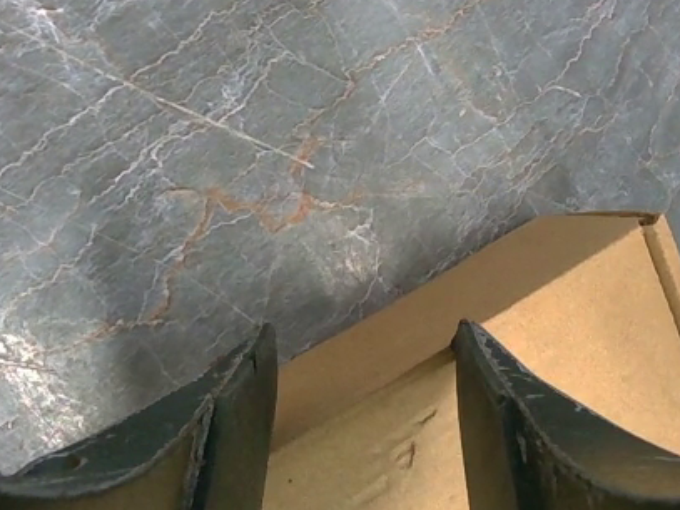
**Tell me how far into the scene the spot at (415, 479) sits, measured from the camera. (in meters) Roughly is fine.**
Somewhere near 0.15 meters.

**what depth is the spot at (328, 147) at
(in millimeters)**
Its depth is about 193 millimeters.

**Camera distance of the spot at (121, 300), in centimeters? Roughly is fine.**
18 centimeters from the camera.

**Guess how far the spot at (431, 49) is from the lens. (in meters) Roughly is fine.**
About 0.20 meters.

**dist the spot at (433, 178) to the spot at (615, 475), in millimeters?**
It comes to 144 millimeters.

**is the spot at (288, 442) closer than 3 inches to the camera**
Nope

